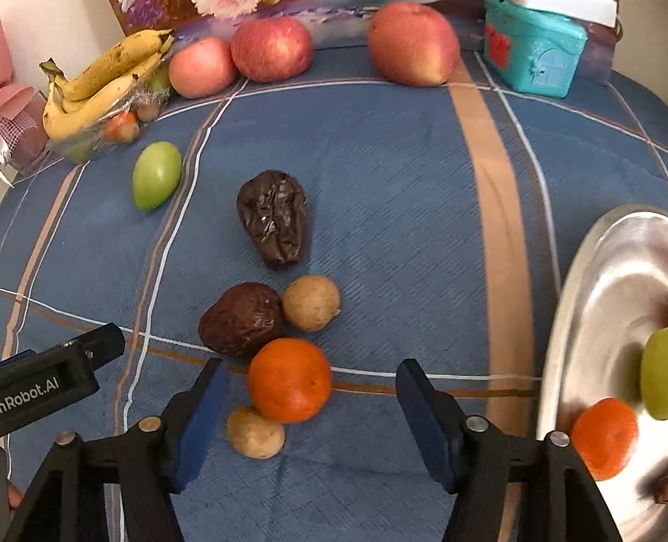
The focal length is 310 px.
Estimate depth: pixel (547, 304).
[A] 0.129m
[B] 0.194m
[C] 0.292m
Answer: [A] 0.129m
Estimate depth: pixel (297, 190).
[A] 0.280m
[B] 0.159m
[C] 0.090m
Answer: [B] 0.159m
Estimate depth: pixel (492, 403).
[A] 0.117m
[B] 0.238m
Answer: [A] 0.117m
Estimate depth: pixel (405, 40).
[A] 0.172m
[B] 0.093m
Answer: [A] 0.172m
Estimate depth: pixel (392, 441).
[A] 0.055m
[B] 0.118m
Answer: [B] 0.118m
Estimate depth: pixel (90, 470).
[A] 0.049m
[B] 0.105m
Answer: [A] 0.049m
